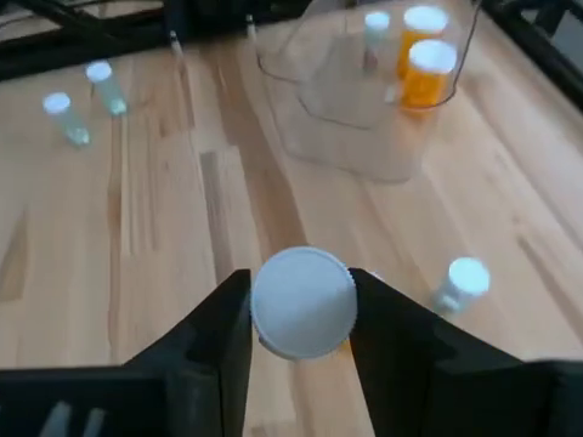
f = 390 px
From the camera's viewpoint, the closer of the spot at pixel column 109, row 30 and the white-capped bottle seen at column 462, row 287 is the white-capped bottle seen at column 462, row 287.
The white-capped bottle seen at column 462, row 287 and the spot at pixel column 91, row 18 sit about 547 millimetres from each other.
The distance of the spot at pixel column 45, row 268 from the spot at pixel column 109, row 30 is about 344 millimetres.
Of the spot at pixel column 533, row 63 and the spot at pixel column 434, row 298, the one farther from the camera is the spot at pixel column 533, row 63.
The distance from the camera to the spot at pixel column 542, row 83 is 459 millimetres.
